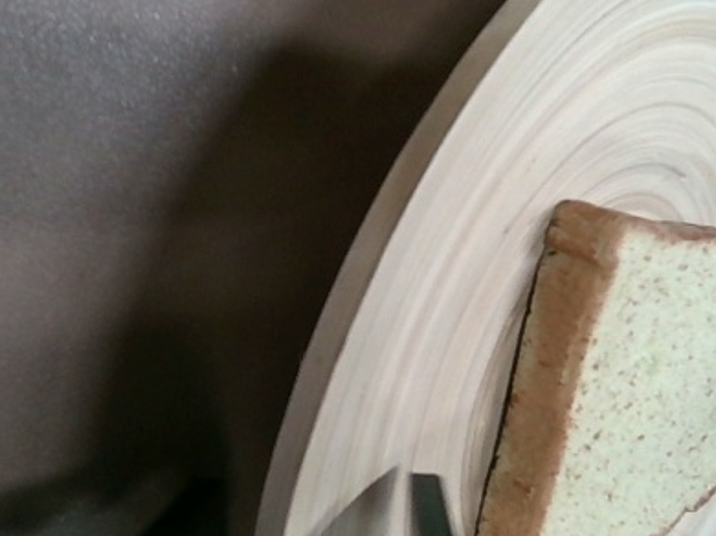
**Roughly how far is the surface at 96,127 from the surface at 289,298 in the actual scene? Tell me briefly.**
About 5.3 cm, straight-line.

**How long would a straight line from the surface at 215,68 to the surface at 357,41 be? Tell me briefly.**
It comes to 3.3 cm.

**Does this frame include the plate?**
Yes.

